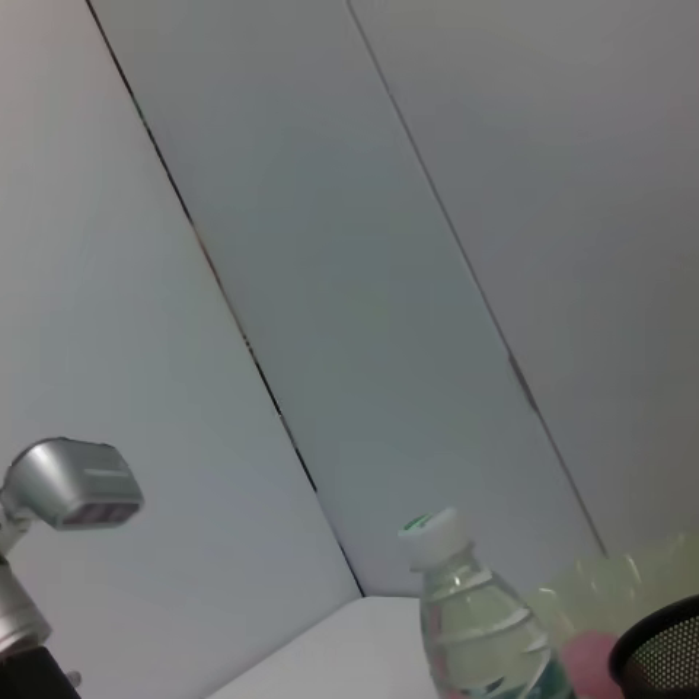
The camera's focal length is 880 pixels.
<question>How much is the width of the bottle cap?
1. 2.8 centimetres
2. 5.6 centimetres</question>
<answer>1. 2.8 centimetres</answer>
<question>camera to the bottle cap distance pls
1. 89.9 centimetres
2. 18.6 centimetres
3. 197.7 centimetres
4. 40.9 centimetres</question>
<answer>4. 40.9 centimetres</answer>
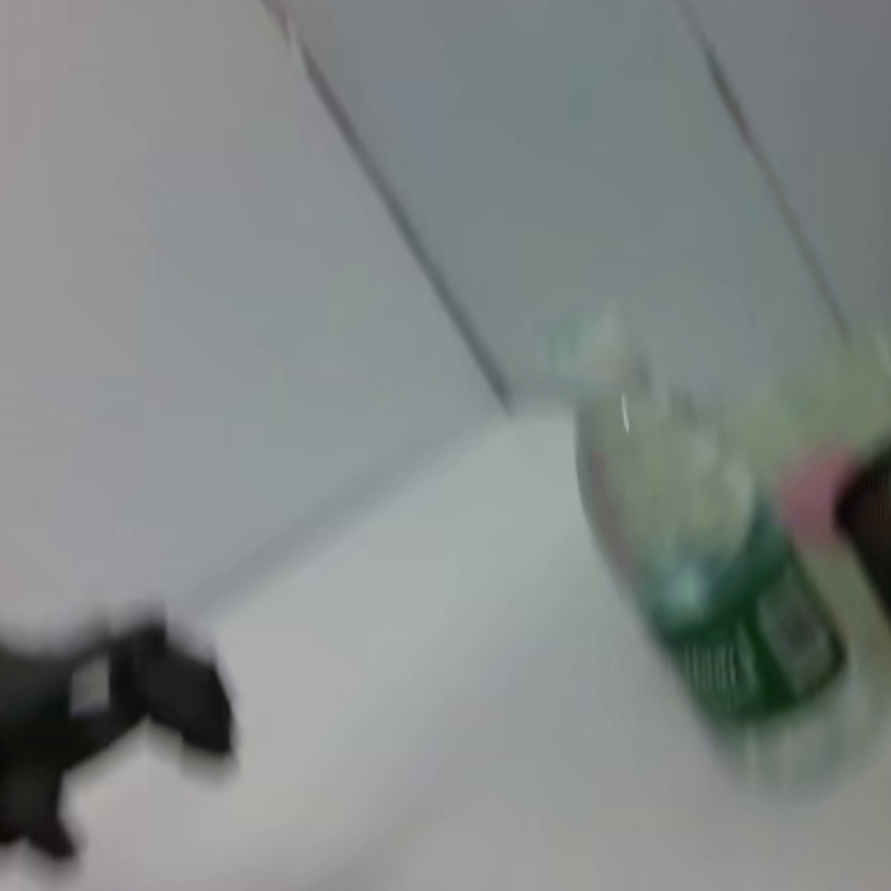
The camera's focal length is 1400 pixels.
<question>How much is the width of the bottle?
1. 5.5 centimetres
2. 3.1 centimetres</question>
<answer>1. 5.5 centimetres</answer>
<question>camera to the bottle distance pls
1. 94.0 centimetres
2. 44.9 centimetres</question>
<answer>2. 44.9 centimetres</answer>
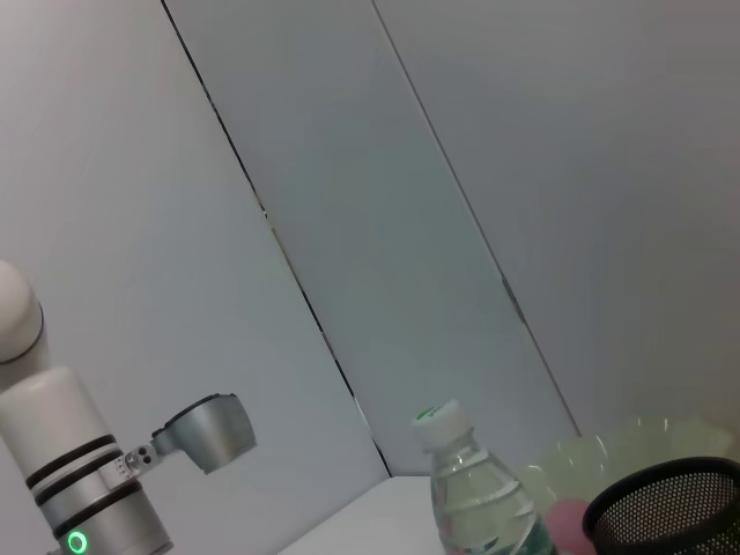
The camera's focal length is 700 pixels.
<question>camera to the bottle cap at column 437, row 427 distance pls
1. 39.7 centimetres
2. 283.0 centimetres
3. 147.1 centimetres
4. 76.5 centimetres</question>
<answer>1. 39.7 centimetres</answer>
